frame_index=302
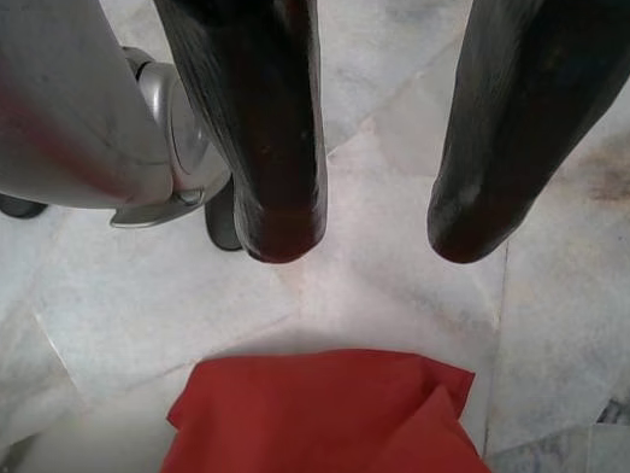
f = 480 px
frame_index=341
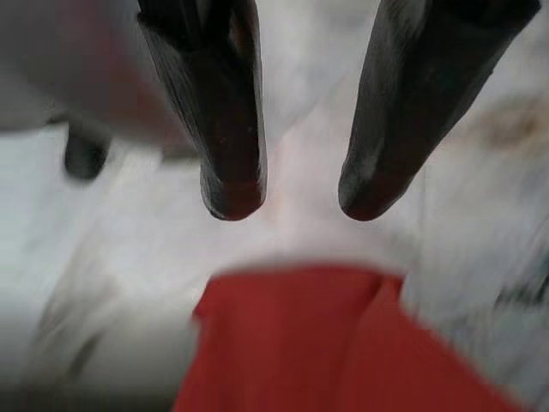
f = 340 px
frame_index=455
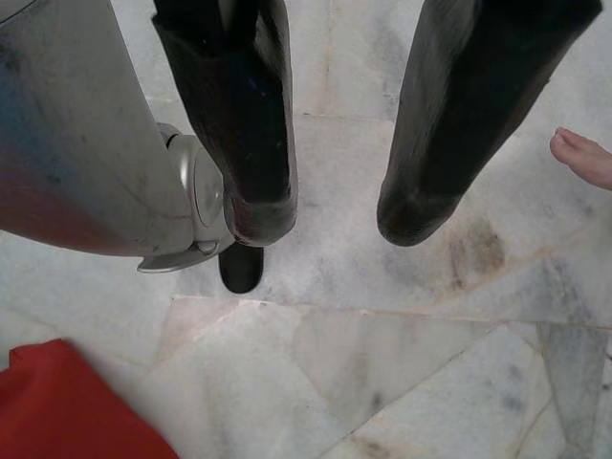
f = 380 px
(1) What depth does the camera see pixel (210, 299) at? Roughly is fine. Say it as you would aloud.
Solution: Six hundred one millimetres.
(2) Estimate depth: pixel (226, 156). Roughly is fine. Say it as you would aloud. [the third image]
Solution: Sixty-two millimetres.
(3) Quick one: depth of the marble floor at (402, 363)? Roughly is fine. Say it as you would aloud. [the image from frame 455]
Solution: Six hundred seven millimetres.
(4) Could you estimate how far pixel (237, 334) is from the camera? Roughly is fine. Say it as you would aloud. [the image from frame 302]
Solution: Six hundred nineteen millimetres.
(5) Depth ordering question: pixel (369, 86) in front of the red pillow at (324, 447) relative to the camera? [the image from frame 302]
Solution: No.
